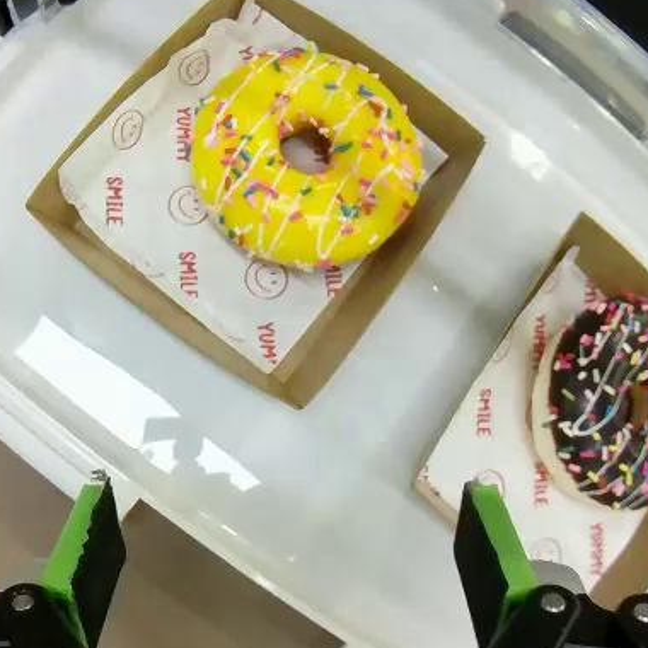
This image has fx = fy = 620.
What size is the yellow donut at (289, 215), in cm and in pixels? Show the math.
Actual size ≈ 9.1 cm
Opposite edges: (230, 74), (379, 245)
Size in pixels = √((379 - 230)² + (245 - 74)²) = 227 px
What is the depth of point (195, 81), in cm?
26.0
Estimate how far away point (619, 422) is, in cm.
22.0
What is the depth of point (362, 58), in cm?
24.7
